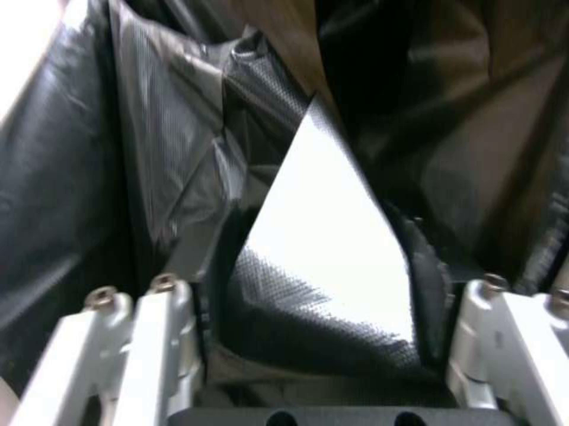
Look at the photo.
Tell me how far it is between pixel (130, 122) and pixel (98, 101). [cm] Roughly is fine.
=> 2 centimeters
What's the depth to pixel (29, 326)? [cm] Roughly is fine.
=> 14 centimeters
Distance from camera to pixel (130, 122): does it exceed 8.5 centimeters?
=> yes
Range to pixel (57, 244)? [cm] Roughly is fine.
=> 15 centimeters
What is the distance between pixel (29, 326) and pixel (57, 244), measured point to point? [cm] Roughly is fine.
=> 3 centimeters
